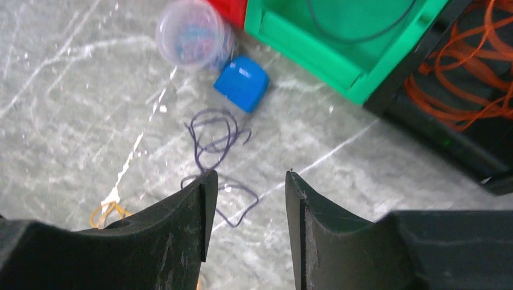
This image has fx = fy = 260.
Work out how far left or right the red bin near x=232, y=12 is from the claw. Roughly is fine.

2 cm left

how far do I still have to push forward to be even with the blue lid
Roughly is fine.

about 12 cm

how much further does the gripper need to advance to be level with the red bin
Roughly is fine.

about 15 cm

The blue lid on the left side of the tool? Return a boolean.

true

